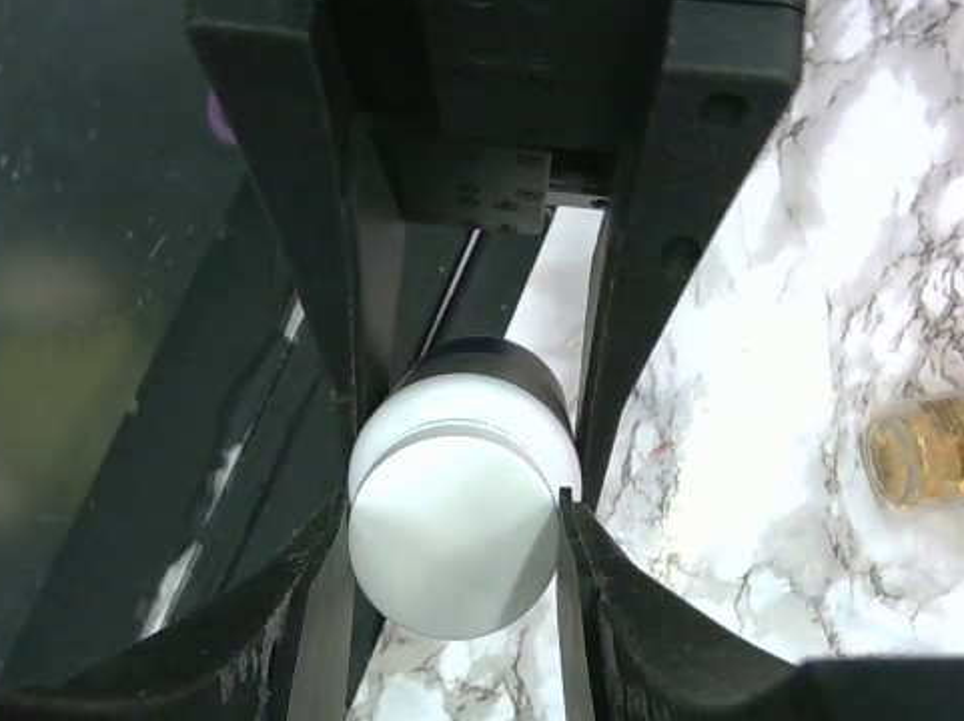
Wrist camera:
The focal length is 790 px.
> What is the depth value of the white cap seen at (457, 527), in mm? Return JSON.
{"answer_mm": 141}
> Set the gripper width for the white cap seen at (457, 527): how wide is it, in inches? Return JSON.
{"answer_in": 1.4}
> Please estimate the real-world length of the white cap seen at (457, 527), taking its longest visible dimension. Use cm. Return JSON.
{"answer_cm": 5.3}
